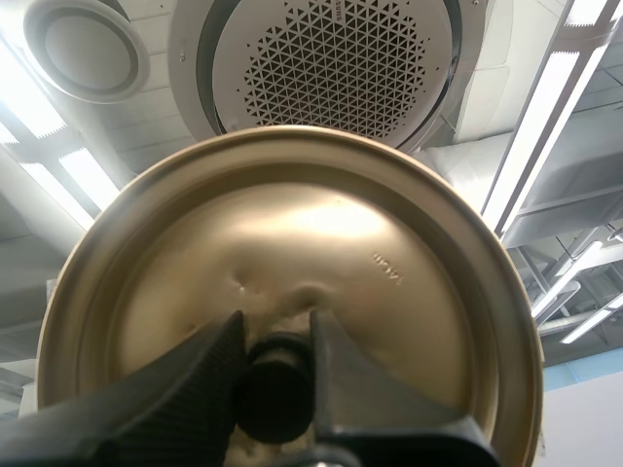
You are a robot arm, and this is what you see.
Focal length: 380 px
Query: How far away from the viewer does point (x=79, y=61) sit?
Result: About 951 mm.
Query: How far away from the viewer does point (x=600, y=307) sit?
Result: About 3106 mm.
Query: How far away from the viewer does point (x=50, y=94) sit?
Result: About 1079 mm.
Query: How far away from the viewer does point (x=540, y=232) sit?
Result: About 1985 mm.
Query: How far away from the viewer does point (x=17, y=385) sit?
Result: About 2462 mm.
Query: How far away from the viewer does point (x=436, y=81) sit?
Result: About 1038 mm.
